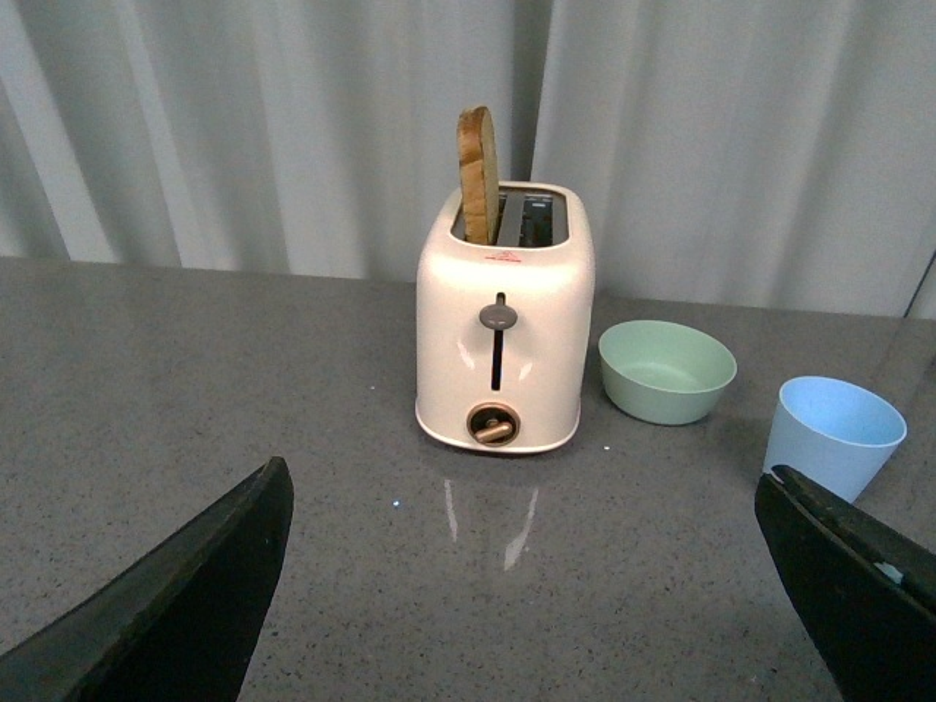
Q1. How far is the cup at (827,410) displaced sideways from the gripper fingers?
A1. right: 26.1 cm

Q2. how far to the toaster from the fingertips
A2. 27.3 cm

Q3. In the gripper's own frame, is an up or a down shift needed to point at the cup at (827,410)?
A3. down

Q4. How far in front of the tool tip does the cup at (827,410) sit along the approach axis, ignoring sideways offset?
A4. 27.8 cm

